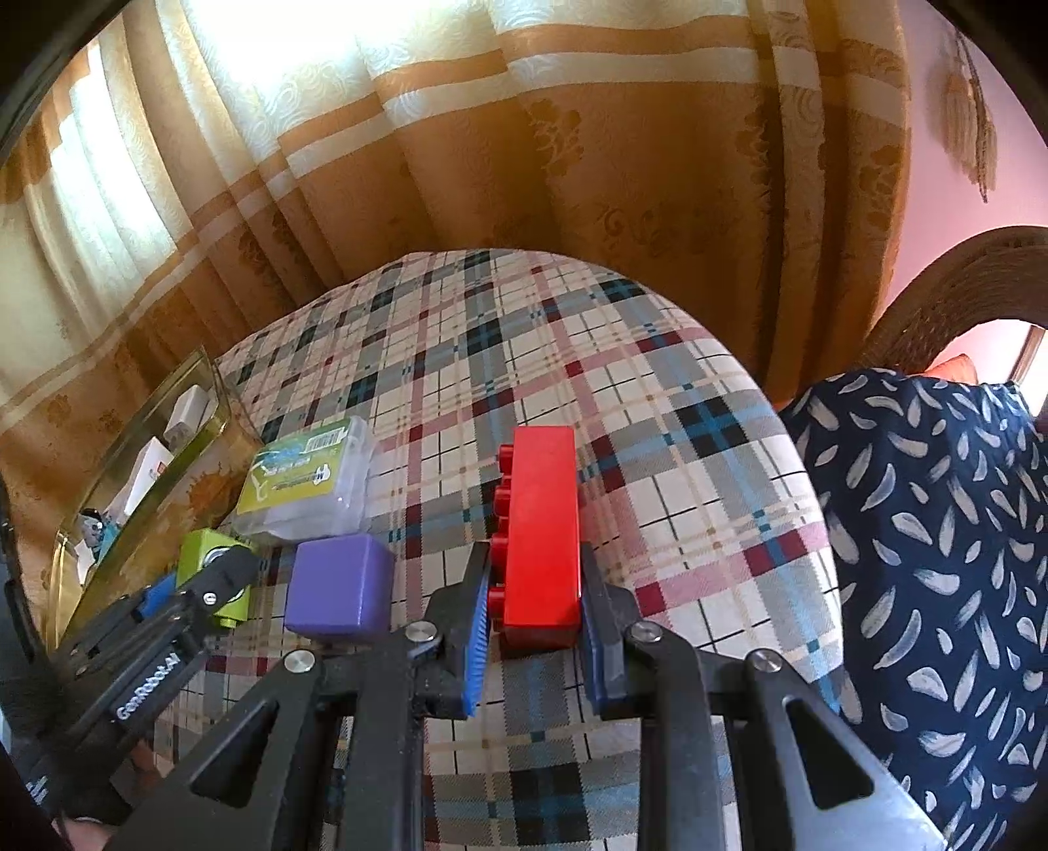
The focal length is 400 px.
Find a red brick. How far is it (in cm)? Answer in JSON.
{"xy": [541, 524], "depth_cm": 10.7}
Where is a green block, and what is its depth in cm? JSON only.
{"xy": [200, 547], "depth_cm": 13.5}
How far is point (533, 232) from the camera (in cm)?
40.3
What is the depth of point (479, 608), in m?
0.09
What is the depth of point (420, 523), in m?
0.16
